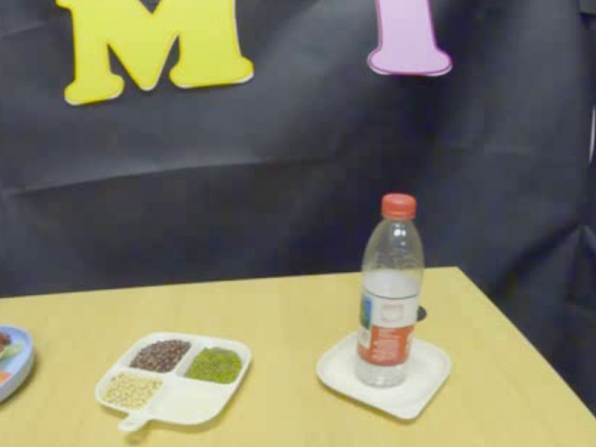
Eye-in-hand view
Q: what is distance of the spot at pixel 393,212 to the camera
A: 16.9 in
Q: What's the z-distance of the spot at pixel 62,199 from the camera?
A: 32.0 in
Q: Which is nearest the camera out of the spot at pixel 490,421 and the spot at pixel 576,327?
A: the spot at pixel 490,421
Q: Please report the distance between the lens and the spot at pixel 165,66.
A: 31.2 in
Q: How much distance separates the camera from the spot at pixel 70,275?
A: 33.3 in
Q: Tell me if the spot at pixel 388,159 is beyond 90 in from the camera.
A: no
